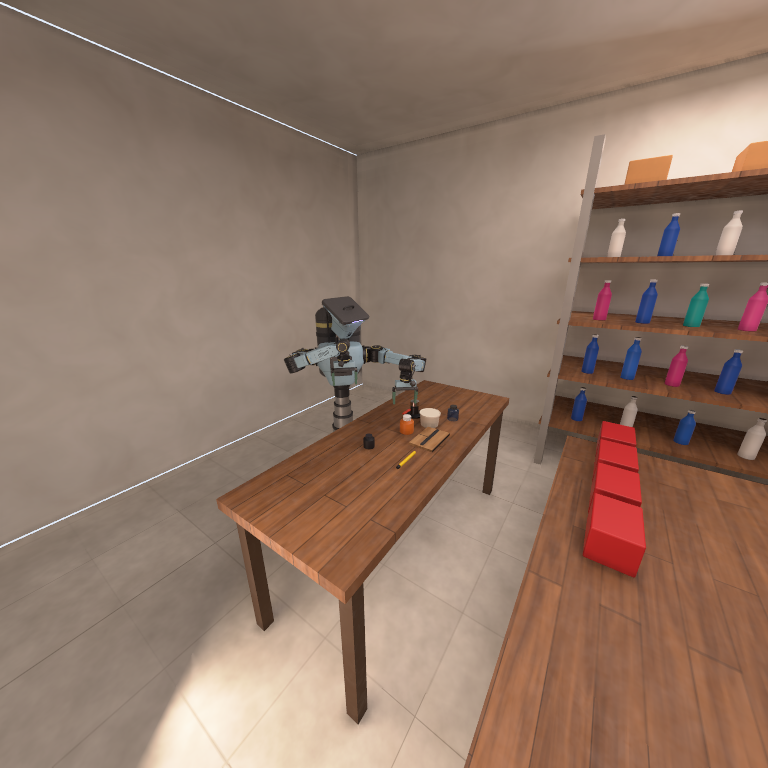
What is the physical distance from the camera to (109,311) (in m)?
2.28

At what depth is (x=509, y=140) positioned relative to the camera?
2977mm

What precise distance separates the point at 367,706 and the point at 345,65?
362.7cm

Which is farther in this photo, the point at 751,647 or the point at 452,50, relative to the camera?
the point at 452,50

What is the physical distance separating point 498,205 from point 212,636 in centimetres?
396.3

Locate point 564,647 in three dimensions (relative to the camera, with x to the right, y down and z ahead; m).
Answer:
(0.577, 0.842, 1.015)

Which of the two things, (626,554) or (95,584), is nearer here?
(626,554)

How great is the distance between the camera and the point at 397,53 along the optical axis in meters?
2.06

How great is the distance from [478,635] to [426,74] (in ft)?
11.61

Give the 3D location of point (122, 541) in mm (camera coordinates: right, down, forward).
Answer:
(-1723, 1038, 2094)

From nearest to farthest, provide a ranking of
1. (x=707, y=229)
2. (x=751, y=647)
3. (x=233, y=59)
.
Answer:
(x=751, y=647) → (x=233, y=59) → (x=707, y=229)

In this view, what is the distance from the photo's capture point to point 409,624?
160.3 cm

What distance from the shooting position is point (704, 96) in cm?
225.2

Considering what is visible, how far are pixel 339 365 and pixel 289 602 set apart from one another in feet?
4.28

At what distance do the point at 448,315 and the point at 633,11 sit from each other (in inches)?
97.40

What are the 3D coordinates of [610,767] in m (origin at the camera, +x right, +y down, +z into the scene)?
(0.550, 0.931, 0.771)

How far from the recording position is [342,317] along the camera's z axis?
1.86 meters

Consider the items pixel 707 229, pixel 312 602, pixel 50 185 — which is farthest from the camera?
pixel 707 229

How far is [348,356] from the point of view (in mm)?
1698

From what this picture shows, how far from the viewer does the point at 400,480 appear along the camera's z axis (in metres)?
1.42

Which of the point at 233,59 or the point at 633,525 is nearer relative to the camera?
the point at 633,525

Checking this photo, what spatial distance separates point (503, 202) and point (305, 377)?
2.88 metres

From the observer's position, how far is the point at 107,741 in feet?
3.96
